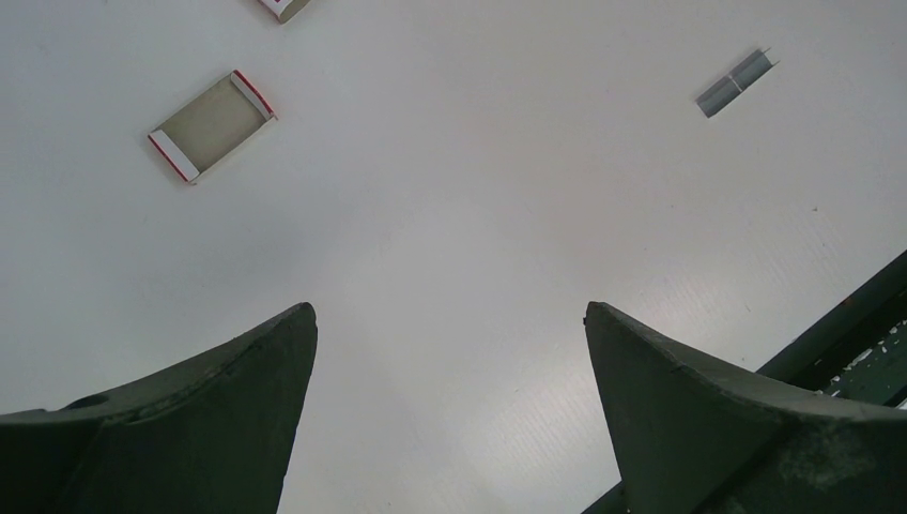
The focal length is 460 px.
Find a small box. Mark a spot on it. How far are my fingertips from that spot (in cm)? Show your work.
Where the fingertips would meet: pixel (450, 314), depth ≈ 14.9 cm
Small box: pixel (228, 112), depth ≈ 29.1 cm
Ahead = object depth - fingertip depth = 29.1 - 14.9 = 14.2 cm
Right of the fingertips ≈ -14.3 cm
Down from the fingertips ≈ -11.1 cm
Straight-line distance = √(ahead² + right² + down²) = √(14.2² + (-14.3)² + (-11.1)²) = 23.0 cm
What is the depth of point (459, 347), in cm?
30.5
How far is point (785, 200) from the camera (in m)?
0.345
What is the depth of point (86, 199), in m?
0.279
